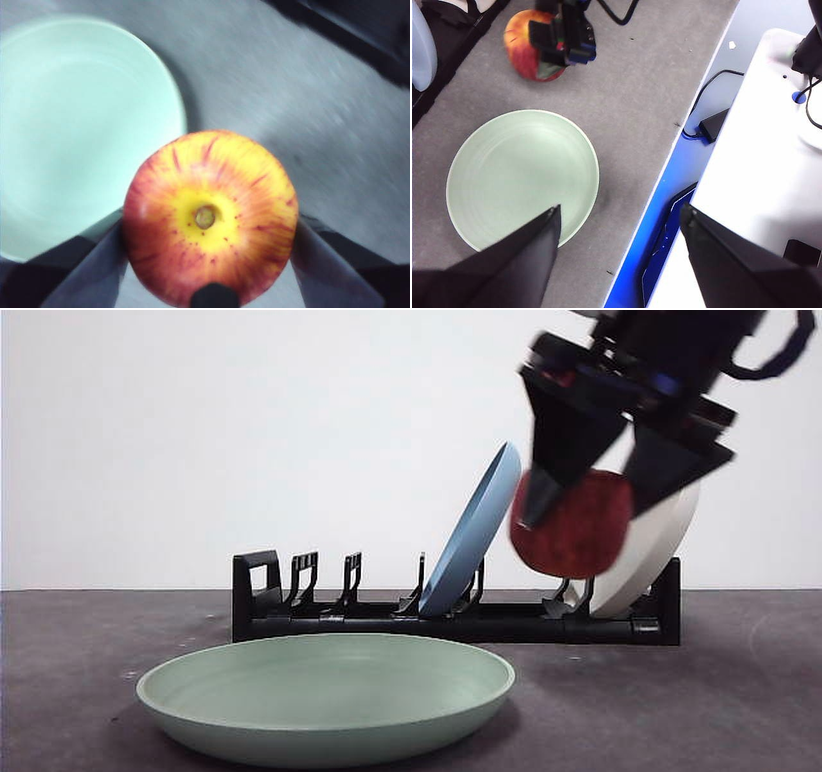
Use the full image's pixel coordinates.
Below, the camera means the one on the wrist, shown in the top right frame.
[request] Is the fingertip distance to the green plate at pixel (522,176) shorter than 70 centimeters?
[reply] Yes
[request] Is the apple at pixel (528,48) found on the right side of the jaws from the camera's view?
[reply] No
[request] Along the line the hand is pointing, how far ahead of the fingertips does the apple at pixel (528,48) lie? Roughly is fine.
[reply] 29 centimeters
